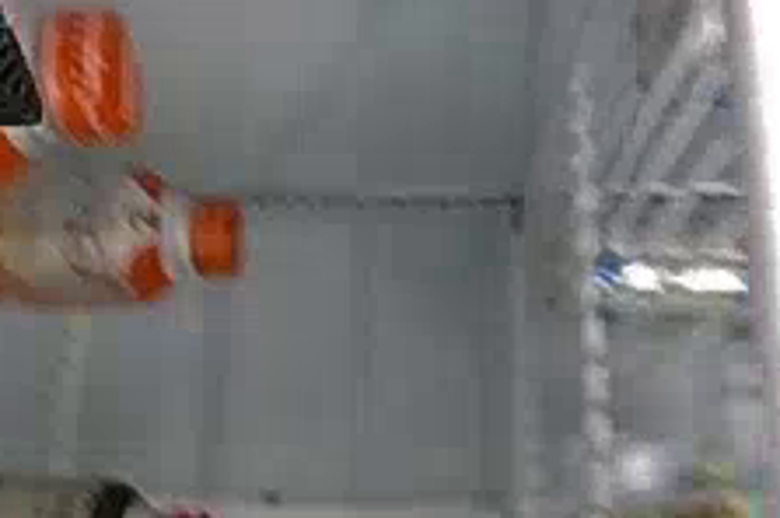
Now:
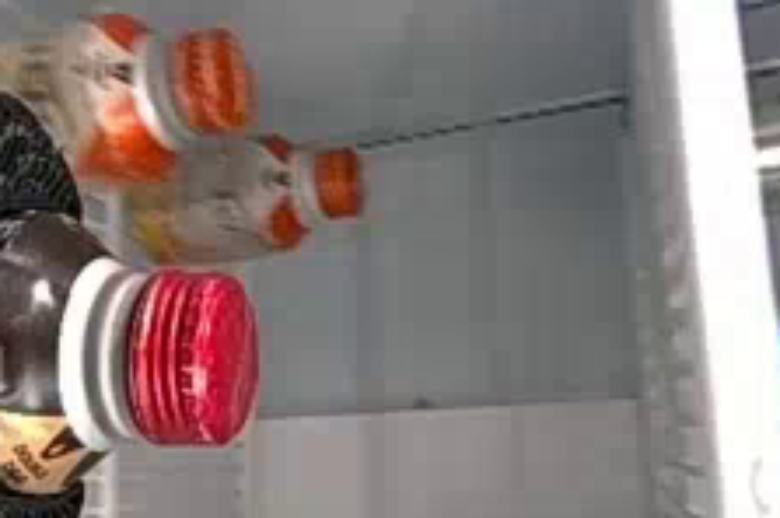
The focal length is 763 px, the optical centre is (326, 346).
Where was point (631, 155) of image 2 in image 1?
[518, 259]
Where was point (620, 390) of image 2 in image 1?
[484, 504]
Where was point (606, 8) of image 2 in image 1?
[524, 103]
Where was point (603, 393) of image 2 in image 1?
[467, 506]
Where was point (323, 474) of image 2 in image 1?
out of view
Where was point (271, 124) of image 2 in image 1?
[147, 154]
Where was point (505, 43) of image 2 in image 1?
[414, 119]
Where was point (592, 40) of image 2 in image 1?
[502, 133]
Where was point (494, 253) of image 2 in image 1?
[368, 341]
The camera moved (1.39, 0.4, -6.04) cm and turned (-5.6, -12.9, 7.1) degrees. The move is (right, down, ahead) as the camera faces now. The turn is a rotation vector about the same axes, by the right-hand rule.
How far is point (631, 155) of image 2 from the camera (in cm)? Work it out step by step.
Same point in image 1: (518, 259)
Lens distortion: small
With the camera's turn undone = (518, 259) rotated by (5.6, 12.9, -7.1) degrees = (701, 134)
Shift in x = 701 − 631 = 70 px
Pixels from centre = 701 − 326 = 375 px
Depth = (focal length × move right − pixels from centre × move ahead) / shift = (763 × 1.39 − 375 × (-6.04)) / 70 = (1060.57 − (-2265)) / 70 = 3325.57 / 70 = 47.5 cm
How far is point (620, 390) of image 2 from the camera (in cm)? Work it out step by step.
Same point in image 1: (484, 504)
Lens distortion: small
With the camera's turn undone = (484, 504) rotated by (5.6, 12.9, -7.1) degrees = (687, 404)
Shift in x = 687 − 620 = 67 px
Pixels from centre = 687 − 326 = 361 px
Depth = (focal length × move right − pixels from centre × move ahead) / shift = (763 × 1.39 − 361 × (-6.04)) / 67 = (1060.57 − (-2180.44)) / 67 = 3241.01 / 67 = 48.4 cm
